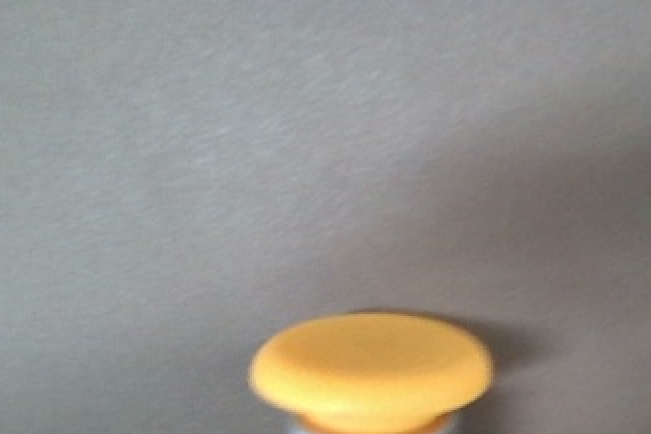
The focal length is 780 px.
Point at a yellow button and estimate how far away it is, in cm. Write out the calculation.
Location: (367, 379)
Endpoints: (251, 378), (491, 378)
Apparent size = 491 - 251 = 240 px
True size: about 3.9 cm
Depth = focal length * true size / apparent size = 780 * 3.9 / 240 = 12.7 cm
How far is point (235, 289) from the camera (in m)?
0.151
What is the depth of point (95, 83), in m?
0.147
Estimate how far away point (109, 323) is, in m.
0.157
